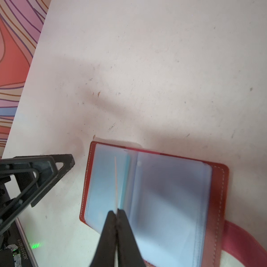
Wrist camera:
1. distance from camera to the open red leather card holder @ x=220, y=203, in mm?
130 millimeters
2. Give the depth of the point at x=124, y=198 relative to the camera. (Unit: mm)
170 millimeters
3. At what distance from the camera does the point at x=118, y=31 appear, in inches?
8.7 inches
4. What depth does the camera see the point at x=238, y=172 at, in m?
0.130 meters
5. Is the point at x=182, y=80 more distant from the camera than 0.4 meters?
No
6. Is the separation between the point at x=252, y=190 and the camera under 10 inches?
Yes
